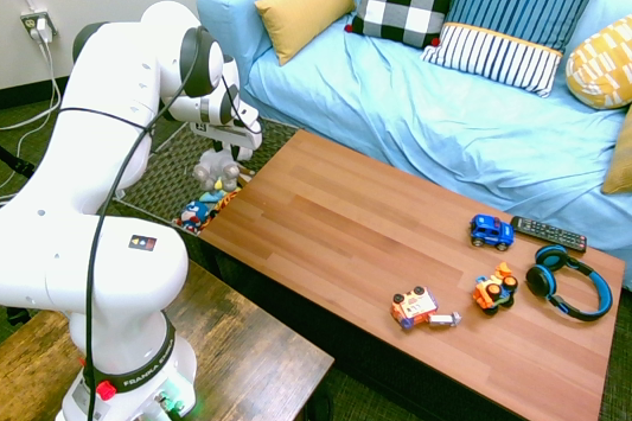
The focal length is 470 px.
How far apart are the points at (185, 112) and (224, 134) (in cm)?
21.3
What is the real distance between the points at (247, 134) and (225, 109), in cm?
18.3
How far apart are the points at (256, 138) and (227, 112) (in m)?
0.184
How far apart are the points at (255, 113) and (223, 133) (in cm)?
11.8
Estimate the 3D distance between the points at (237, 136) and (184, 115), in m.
0.211
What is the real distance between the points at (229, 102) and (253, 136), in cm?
18.3
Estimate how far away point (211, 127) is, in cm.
127.4
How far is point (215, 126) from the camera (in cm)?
126.6
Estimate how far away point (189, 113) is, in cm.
107.3
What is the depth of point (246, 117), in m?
1.198
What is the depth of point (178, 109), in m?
1.066
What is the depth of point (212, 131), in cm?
128.2
